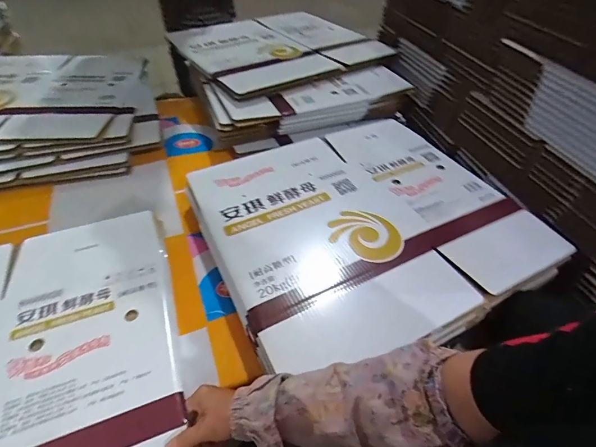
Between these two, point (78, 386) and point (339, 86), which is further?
point (339, 86)

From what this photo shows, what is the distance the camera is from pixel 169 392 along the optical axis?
1.474ft

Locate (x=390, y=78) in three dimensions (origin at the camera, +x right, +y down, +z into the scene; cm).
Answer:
(29.8, -46.7, 106.1)

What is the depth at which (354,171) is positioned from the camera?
0.758m

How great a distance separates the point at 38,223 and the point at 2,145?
240mm

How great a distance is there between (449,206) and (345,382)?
1.536 feet

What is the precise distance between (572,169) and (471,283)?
0.339m

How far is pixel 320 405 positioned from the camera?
0.355 metres

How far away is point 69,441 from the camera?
40.8 cm

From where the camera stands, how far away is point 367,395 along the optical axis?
1.112ft

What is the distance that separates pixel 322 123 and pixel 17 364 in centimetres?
80.8

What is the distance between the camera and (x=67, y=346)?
0.489 meters

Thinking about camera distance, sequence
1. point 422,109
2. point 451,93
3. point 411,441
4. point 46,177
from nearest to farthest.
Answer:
point 411,441 < point 46,177 < point 451,93 < point 422,109

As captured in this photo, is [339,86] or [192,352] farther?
[339,86]

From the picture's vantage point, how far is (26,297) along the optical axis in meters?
0.545

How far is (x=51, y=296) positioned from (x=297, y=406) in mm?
454

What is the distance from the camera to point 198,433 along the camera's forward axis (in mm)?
395

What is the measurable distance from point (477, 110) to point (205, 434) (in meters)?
0.898

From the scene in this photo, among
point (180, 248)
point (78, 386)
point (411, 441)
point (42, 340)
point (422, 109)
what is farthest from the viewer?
point (422, 109)

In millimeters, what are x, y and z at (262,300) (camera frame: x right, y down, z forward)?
(-57, 122, 528)

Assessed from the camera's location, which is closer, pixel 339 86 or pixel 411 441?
pixel 411 441

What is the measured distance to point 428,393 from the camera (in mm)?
321

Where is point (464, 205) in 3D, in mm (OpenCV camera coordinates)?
(347, -37, 688)
